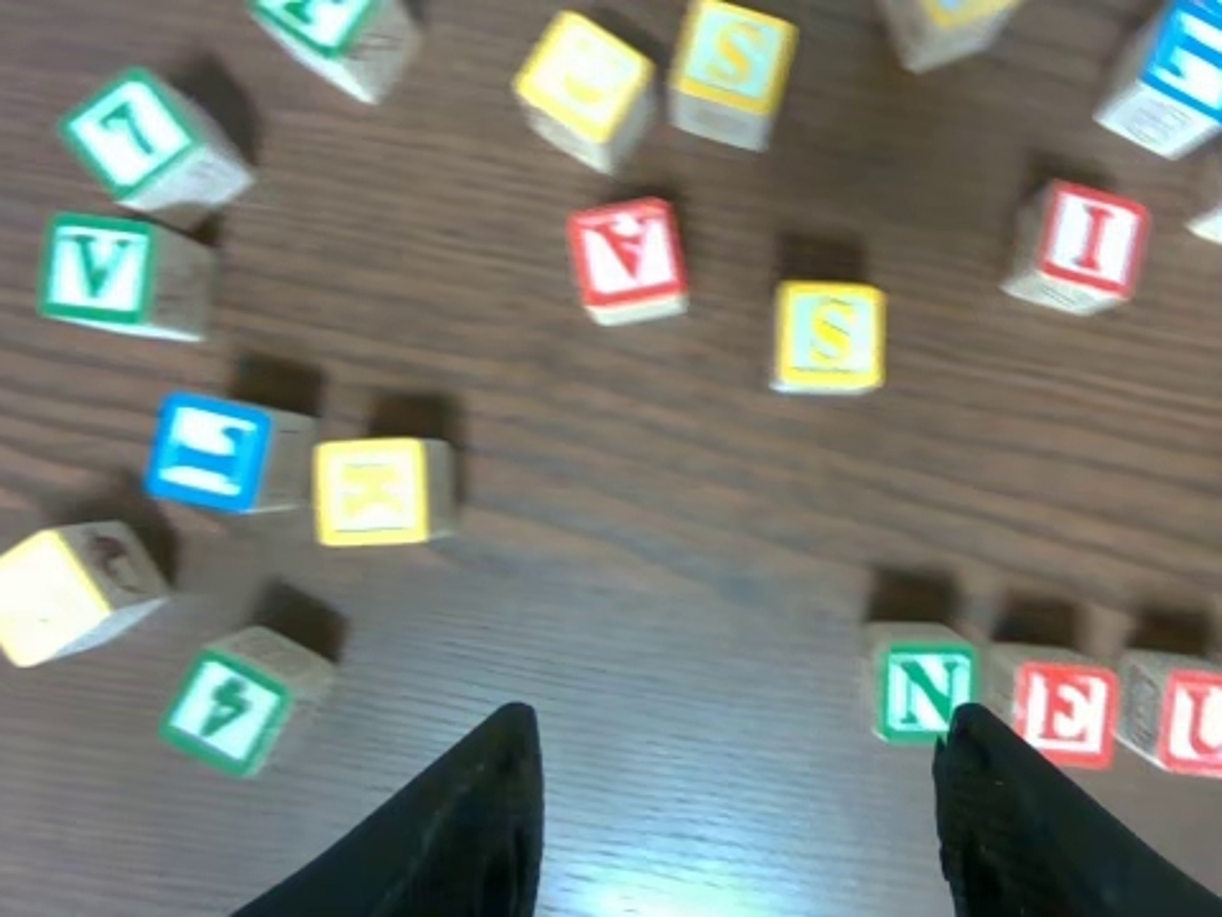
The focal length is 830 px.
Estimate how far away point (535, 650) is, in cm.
27.2
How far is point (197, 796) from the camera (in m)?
0.266
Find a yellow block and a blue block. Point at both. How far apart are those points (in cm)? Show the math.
Yellow block: at (584, 77), depth ≈ 24.3 cm
Blue block: at (210, 447), depth ≈ 23.7 cm
Gap in the image plane ≈ 15.3 cm
Depth gap = 24.3 − 23.7 = 0.6 cm
Straight-line distance = √(gap in the image plane² + depth gap²) = √(15.3² + 0.6²) = 15.3 cm
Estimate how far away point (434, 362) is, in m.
0.270
